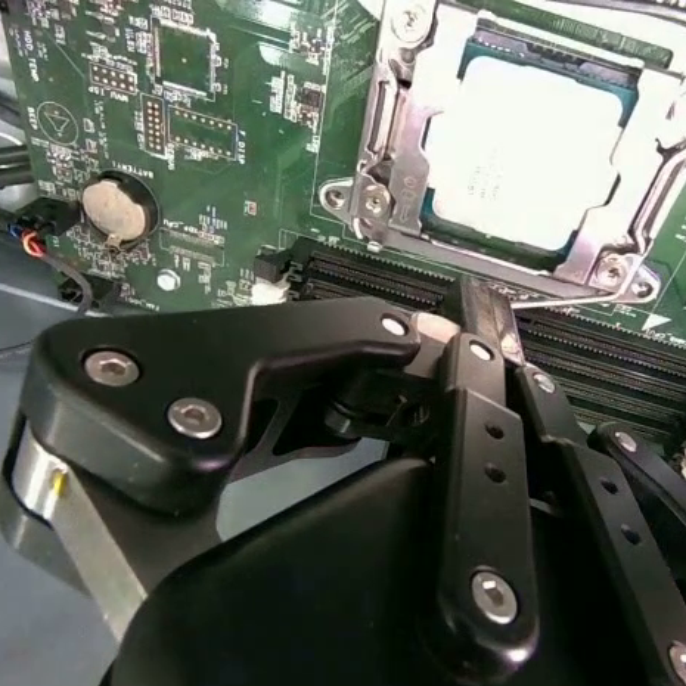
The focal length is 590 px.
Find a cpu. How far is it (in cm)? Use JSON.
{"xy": [537, 148], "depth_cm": 14.8}
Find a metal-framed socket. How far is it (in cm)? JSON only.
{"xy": [388, 192], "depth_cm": 16.4}
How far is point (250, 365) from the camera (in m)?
0.086
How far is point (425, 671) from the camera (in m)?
0.062
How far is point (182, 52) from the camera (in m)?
0.154
